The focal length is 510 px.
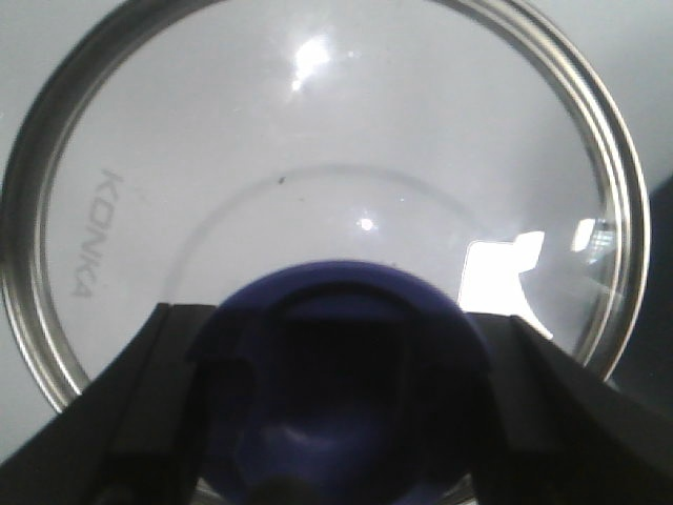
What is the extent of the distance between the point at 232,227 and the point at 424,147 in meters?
0.094

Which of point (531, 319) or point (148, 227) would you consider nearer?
point (148, 227)

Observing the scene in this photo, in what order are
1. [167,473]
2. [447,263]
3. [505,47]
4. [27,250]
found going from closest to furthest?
[167,473] → [27,250] → [505,47] → [447,263]

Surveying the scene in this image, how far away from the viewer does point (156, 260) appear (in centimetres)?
23.3

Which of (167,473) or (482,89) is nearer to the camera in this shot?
(167,473)

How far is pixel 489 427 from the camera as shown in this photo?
8.7 cm

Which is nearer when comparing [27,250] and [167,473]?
[167,473]

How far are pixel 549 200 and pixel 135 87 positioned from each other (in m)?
0.188

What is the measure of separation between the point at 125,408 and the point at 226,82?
0.168 metres

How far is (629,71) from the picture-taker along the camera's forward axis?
22.5 centimetres

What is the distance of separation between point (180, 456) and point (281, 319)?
28mm

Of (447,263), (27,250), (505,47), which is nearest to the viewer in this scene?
(27,250)

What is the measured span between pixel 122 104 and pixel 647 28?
0.733ft

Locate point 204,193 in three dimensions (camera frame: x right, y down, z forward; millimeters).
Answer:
(-60, -16, 232)

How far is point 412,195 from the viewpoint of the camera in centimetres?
23.6

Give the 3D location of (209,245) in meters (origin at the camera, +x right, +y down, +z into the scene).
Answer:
(-0.059, 0.008, 0.238)

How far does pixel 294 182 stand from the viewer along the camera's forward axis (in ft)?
0.764

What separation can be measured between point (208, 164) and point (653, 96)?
7.79 inches

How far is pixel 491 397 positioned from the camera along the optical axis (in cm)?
8.8

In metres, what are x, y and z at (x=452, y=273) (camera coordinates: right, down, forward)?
(0.055, 0.021, 0.246)

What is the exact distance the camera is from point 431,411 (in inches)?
3.67

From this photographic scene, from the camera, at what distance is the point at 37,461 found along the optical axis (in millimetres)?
69

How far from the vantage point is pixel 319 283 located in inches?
3.58
